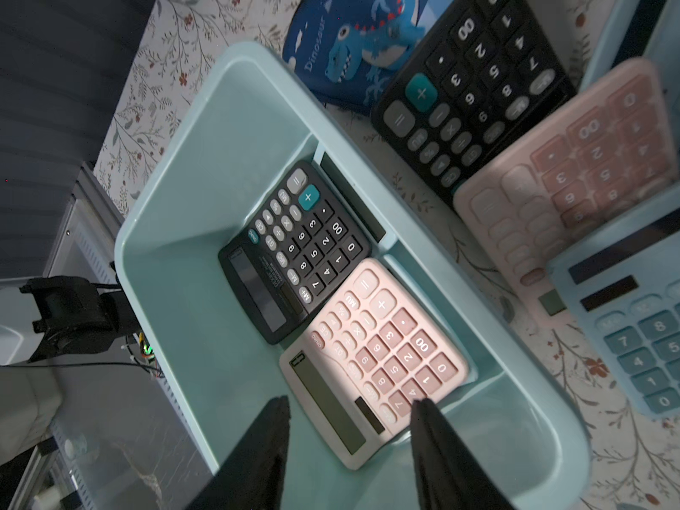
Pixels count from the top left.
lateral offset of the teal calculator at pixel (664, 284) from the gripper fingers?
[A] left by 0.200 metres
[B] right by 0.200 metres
B

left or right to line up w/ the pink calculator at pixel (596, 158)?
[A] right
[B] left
A

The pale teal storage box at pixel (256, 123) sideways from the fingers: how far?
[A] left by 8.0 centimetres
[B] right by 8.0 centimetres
A

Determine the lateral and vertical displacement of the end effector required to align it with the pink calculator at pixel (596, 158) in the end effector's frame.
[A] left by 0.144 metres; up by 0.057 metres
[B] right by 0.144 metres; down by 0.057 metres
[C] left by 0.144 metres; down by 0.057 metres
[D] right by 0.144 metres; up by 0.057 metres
D

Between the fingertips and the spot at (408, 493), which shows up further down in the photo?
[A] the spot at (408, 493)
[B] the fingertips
A

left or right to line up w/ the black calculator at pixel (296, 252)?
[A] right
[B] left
B

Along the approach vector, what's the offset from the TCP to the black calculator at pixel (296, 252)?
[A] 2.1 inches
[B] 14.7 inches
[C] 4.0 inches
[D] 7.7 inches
D

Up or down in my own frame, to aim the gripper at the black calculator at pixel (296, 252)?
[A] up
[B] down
B

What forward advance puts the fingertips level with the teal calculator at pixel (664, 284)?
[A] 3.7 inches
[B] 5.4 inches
A

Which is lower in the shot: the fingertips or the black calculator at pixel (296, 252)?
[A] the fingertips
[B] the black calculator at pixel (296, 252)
A

